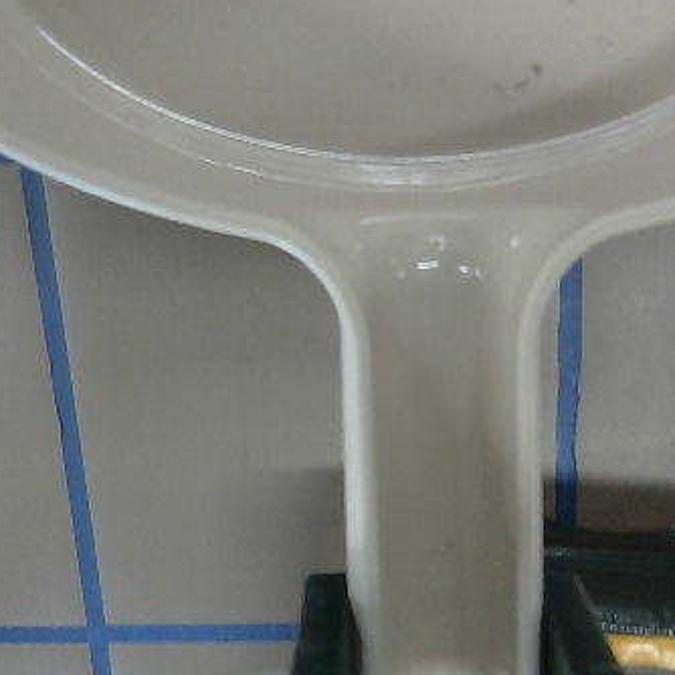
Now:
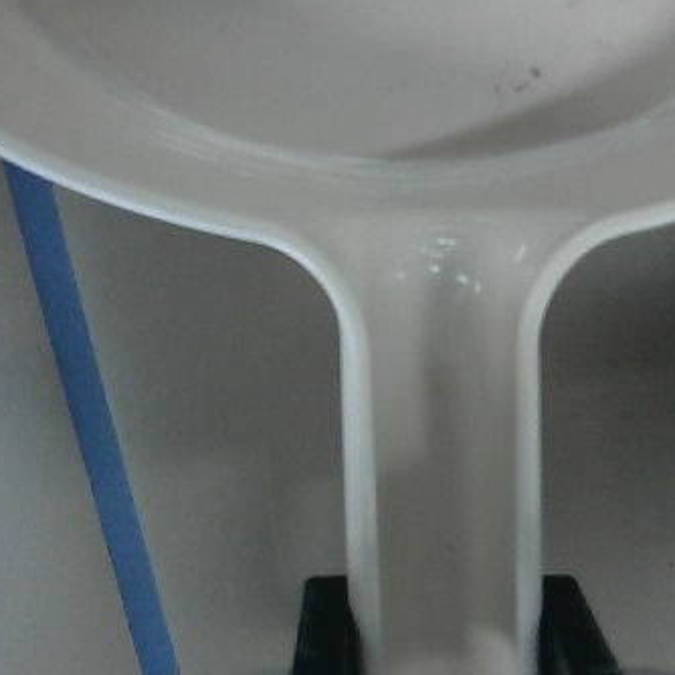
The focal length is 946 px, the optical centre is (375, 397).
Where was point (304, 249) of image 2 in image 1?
moved
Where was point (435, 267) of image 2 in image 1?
moved
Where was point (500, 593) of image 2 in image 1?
moved
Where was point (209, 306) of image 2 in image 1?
out of view
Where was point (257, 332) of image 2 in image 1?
out of view
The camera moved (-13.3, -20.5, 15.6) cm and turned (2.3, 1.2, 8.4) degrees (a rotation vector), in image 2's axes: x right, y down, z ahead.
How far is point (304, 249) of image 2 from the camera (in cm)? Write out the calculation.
In image 1: it moved, so can't triangulate
Estimated depth ≈ 15.0 cm
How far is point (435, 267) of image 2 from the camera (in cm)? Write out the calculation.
In image 1: it moved, so can't triangulate
Estimated depth ≈ 15.1 cm
